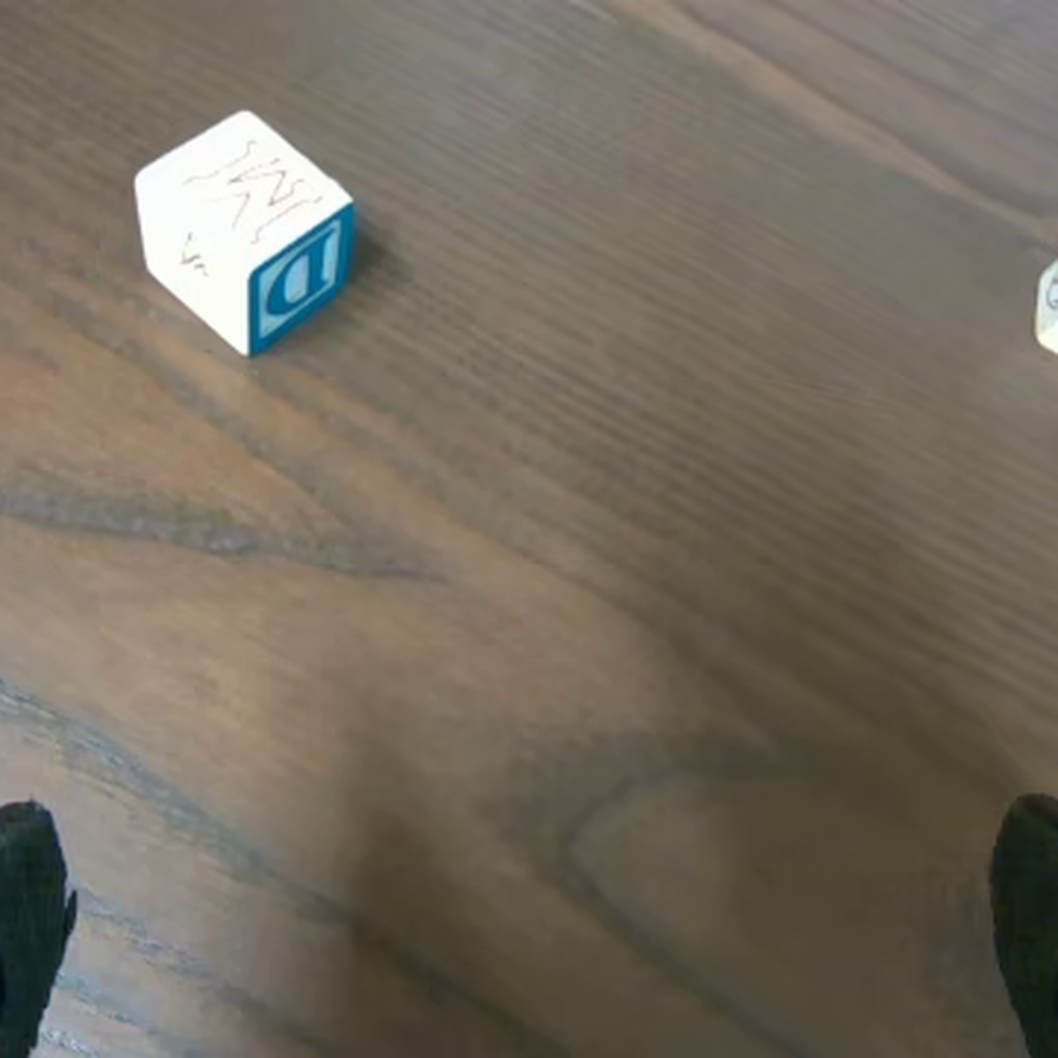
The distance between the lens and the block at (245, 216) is 177mm.
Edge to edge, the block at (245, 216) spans 41mm.
